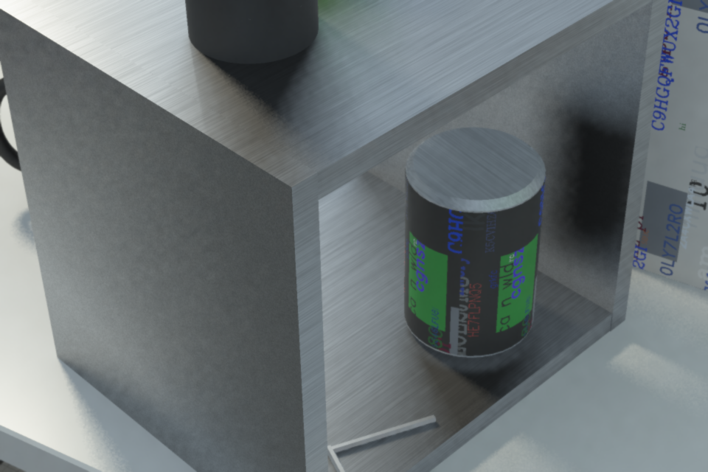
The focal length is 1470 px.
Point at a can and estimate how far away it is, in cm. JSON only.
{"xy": [472, 240], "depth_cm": 75.9}
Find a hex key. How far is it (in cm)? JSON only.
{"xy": [374, 438], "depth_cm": 76.5}
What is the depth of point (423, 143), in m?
0.788
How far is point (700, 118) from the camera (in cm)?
81.3
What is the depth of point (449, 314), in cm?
79.4
